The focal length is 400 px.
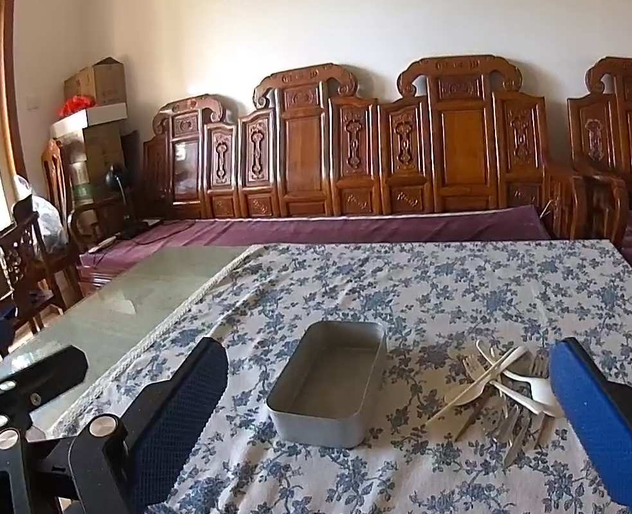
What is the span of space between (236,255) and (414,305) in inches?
22.93

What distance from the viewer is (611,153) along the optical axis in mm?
1238

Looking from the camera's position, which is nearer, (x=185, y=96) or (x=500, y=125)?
(x=500, y=125)

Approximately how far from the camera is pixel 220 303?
34.17 inches

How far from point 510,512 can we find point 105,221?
2.14 m

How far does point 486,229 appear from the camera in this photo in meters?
1.29

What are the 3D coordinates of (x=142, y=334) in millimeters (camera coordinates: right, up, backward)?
(-375, -165, -780)

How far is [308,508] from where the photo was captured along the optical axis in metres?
0.37

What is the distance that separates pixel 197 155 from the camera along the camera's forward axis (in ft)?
6.65

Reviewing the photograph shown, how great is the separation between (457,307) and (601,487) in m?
0.44

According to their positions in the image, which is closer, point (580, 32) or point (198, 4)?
point (580, 32)

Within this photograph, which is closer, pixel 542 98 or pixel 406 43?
pixel 542 98

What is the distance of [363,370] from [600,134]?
4.671ft

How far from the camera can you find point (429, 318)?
2.224 feet

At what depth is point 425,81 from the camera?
1500mm

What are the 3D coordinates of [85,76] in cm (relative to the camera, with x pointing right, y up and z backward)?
(-146.9, 104.6, -195.2)

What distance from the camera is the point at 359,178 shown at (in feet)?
5.54

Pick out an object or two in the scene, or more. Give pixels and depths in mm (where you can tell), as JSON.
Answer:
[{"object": "glass-topped table", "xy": [160, 289]}, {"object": "blue floral tablecloth", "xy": [456, 495], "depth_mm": 349}, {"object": "grey metal tin", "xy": [330, 383], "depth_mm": 566}]
